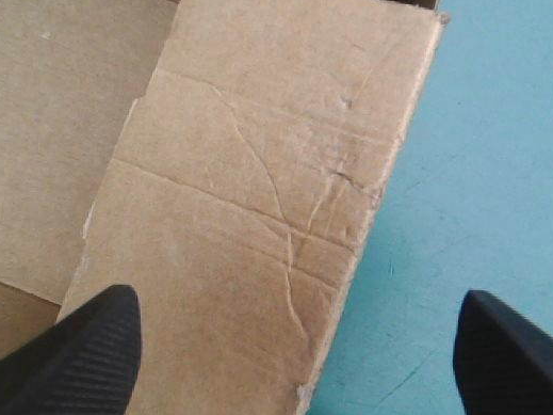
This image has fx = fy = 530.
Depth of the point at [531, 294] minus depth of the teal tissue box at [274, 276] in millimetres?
I'd need a view that shows the teal tissue box, and this one doesn't.
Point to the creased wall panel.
[263, 211]
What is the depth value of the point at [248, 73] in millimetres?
The point at [248, 73] sits about 181 mm away.
